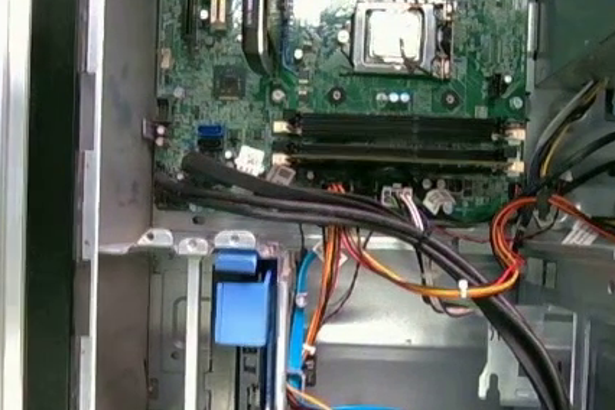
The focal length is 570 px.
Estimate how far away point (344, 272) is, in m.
0.398
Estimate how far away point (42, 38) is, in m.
0.224
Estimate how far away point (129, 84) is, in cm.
33.3
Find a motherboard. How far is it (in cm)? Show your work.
Location: (344, 45)
Edges: (159, 44), (527, 57)
Apparent size = √((527 − 159)² + (57 − 44)²) = 368 px
Actual size ≈ 24.4 cm
Distance from the camera = focal length × actual size / apparent size = 570 × 24.4 / 368 = 37.8 cm
